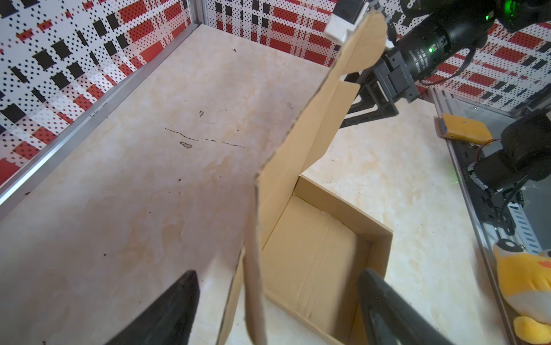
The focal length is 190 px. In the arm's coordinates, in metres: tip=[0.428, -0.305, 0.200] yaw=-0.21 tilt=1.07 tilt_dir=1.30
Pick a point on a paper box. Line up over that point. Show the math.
Paper box: at (316, 269)
Where the gripper would land: (261, 301)
Gap right in the image ≈ 0.077 m
Gap up in the image ≈ 0.036 m
Image right, in the arm's axes = (cos(yaw), sin(yaw)) = (cos(-0.21), sin(-0.21)) = (0.978, -0.208)
Image up, in the arm's axes = (-sin(yaw), cos(yaw)) = (0.208, 0.978)
Move = gap right · image right + gap up · image up = 0.077 · (0.978, -0.208) + 0.036 · (0.208, 0.978) = (0.083, 0.019) m
Goal = tip + move = (0.428, -0.305) + (0.083, 0.019) = (0.511, -0.286) m
Distance to move = √(0.083² + 0.019²) = 0.085 m
Lined up before moving (within 0.02 m)? 0.085 ≥ 0.02, so no
